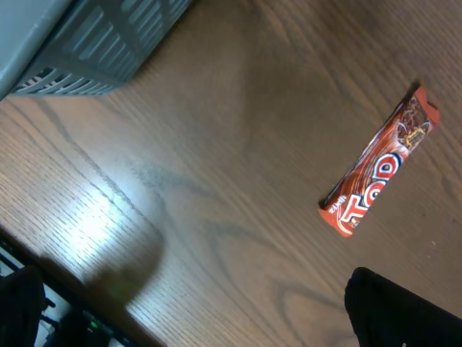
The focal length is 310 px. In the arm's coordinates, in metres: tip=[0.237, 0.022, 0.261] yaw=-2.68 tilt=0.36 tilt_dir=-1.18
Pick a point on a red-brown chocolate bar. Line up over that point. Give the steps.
Red-brown chocolate bar: at (413, 120)
Going straight down, the gripper lands at: (187, 179)
Error right in the picture ≈ 0.255 m
Error up in the picture ≈ 0.073 m
Picture right, in the arm's axes = (cos(yaw), sin(yaw)) = (cos(-2.68), sin(-2.68)) = (-0.895, -0.445)
Picture up, in the arm's axes = (-sin(yaw), cos(yaw)) = (0.445, -0.895)
Move = error right × picture right + error up × picture up = 0.255 × (-0.895, -0.445) + 0.073 × (0.445, -0.895) = (-0.196, -0.179) m
Target = tip + move = (0.237, 0.022) + (-0.196, -0.179) = (0.041, -0.157) m
Length of the move = √((-0.196)² + (-0.179)²) = 0.265 m
Lined up before the move (within 0.02 m)? 0.265 ≥ 0.02, so no
